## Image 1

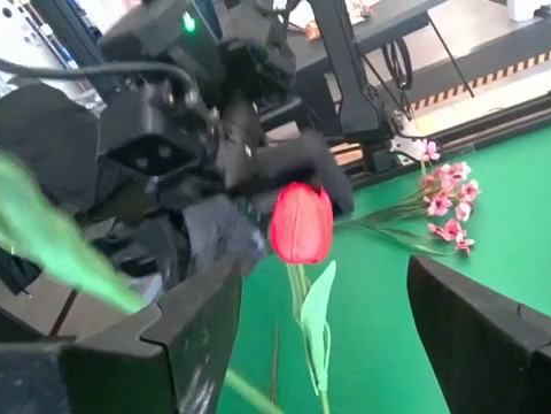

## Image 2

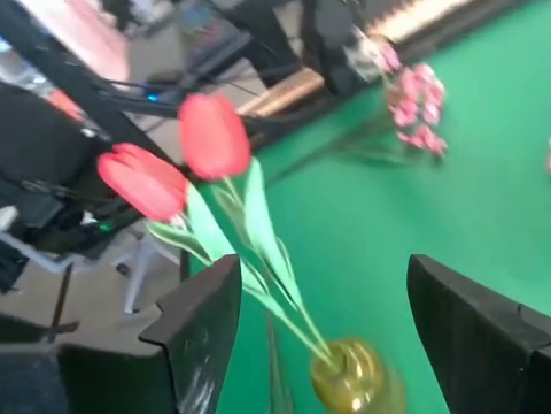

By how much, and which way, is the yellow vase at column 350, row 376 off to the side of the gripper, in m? right 0.035 meters
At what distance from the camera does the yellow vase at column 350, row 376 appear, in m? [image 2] approx. 0.287 meters
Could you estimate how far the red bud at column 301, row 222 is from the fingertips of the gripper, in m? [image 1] approx. 0.089 meters
